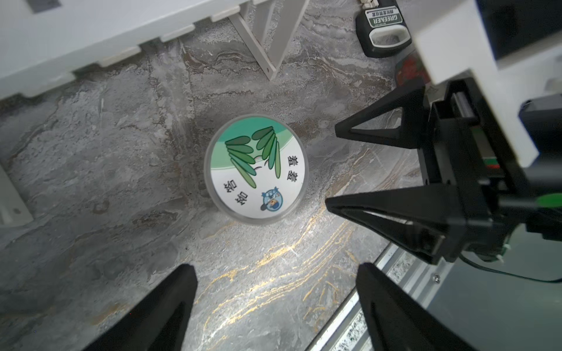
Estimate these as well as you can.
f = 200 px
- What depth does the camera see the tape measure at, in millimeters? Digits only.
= 314
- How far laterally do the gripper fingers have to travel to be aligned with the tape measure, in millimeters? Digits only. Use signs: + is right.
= 168
